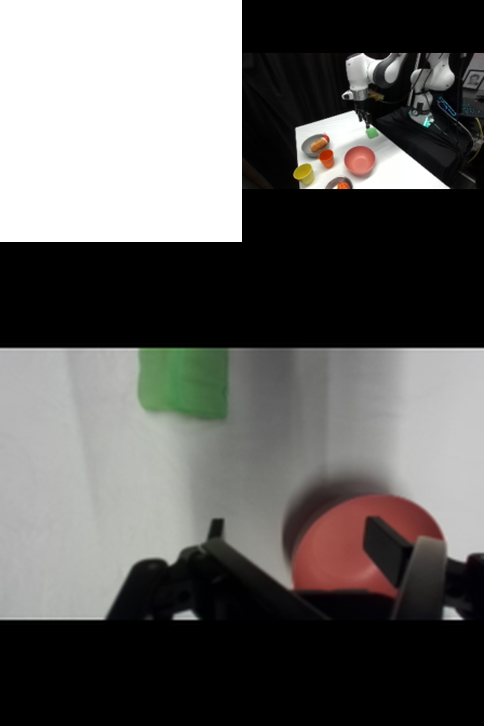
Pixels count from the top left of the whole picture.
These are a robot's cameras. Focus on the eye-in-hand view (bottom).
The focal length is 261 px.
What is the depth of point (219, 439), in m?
0.315
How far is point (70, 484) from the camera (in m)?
0.320
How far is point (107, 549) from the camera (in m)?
0.340
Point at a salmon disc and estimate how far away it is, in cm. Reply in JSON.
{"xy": [346, 539], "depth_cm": 34.3}
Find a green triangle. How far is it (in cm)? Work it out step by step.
Location: (184, 383)
Edge pixels: (139, 384), (228, 384)
Apparent span = 228 − 139 = 89 px
True span ≈ 9.8 cm
Depth = focal length × true span ÷ apparent span = 261 × 9.8 ÷ 89 = 28.7 cm
